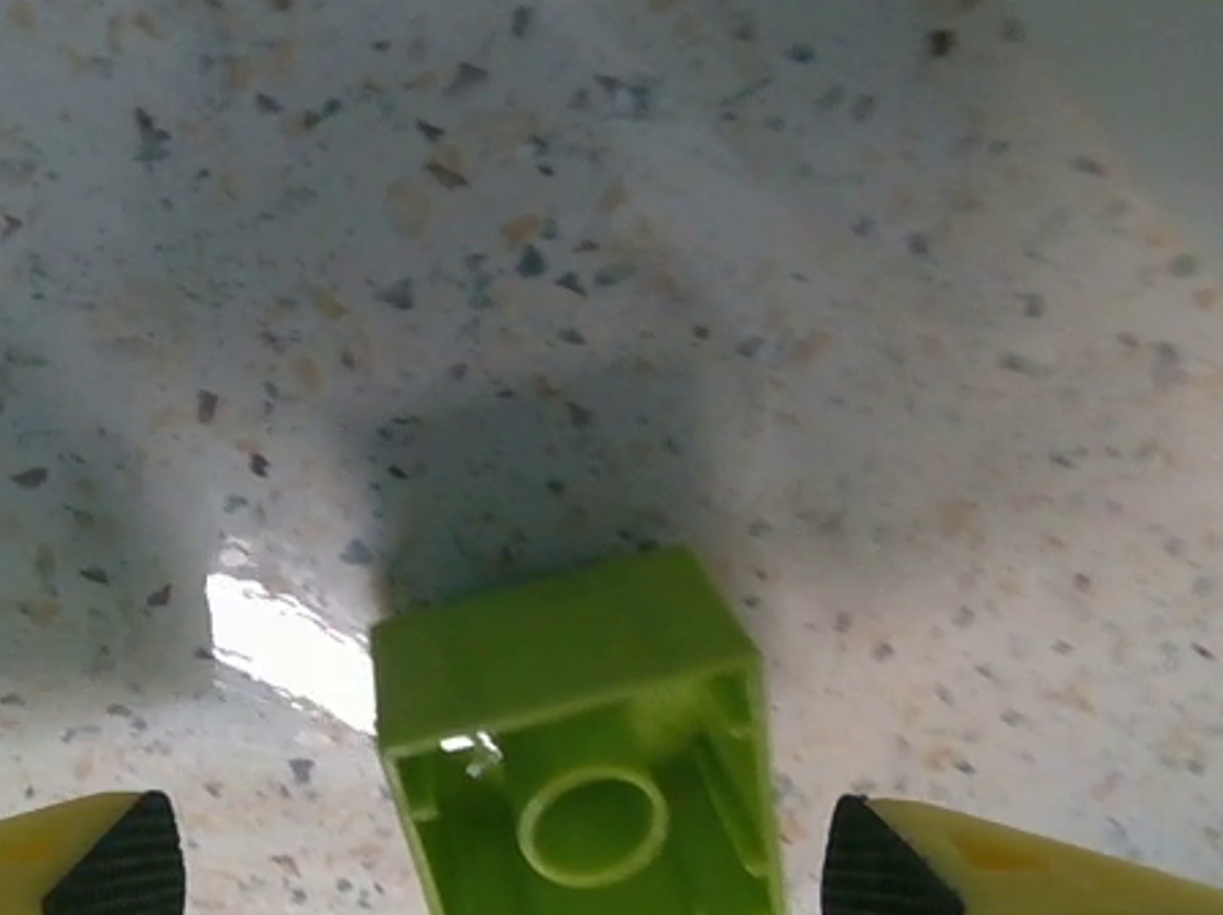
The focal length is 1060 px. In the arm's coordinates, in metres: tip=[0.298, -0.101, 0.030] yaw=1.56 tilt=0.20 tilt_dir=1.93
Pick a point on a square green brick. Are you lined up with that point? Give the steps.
Square green brick: pixel (570, 720)
Where the gripper would land: (501, 850)
Offset right in the image ≈ 0.007 m
Offset up in the image ≈ 0.011 m
Image right, in the arm's axes = (cos(yaw), sin(yaw)) = (cos(1.56), sin(1.56)) = (0.011, 1.000)
Image up, in the arm's axes = (-sin(yaw), cos(yaw)) = (-1.000, 0.011)
Move = offset right × image right + offset up × image up = 0.007 × (0.011, 1.000) + 0.011 × (-1.000, 0.011) = (-0.011, 0.007) m
Goal = tip + move = (0.298, -0.101) + (-0.011, 0.007) = (0.287, -0.094) m
Distance to move = √((-0.011)² + 0.007²) = 0.013 m
Lined up (within 0.02 m)? 0.013 < 0.02, so yes
